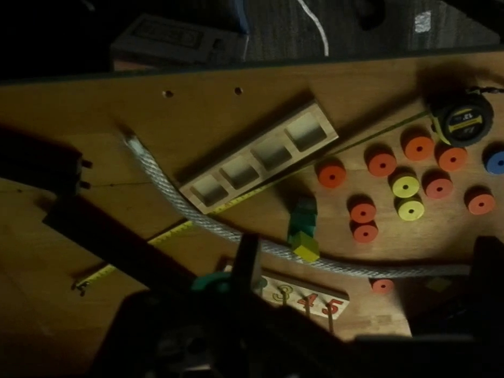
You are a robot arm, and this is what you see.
Can you estimate how wide the four-compartment wooden tray actually is, in millimetres? Digits only.
=> 56
